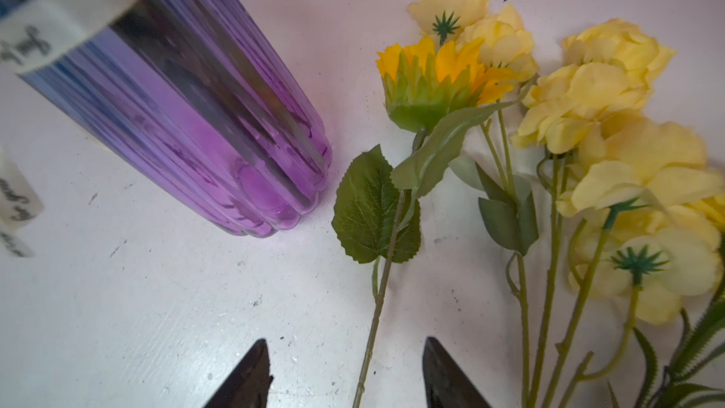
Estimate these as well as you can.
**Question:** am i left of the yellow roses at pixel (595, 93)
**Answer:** Yes.

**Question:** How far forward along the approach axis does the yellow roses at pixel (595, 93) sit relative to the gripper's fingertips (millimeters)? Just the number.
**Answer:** 114

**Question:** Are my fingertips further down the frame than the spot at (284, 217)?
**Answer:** Yes.

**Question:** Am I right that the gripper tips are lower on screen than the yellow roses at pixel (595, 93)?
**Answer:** Yes.

